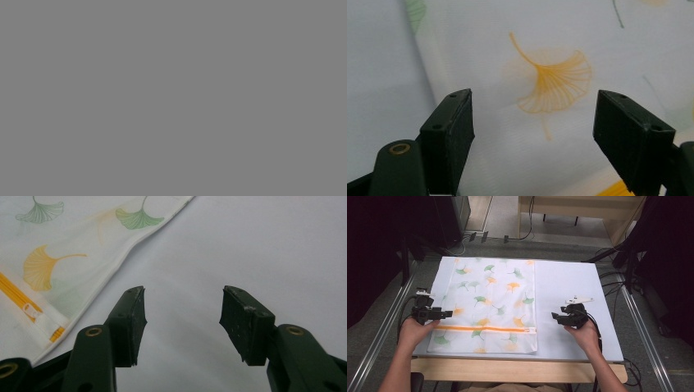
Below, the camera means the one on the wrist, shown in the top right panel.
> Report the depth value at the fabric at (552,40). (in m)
Estimated at 0.17m.
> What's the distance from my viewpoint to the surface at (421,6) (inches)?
About 6in from the camera.
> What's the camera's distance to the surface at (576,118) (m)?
Estimated at 0.16m.
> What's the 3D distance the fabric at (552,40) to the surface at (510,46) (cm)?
Straight line: 3cm.
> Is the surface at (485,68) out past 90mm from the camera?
Yes
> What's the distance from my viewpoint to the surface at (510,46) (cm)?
Looks like 16cm.
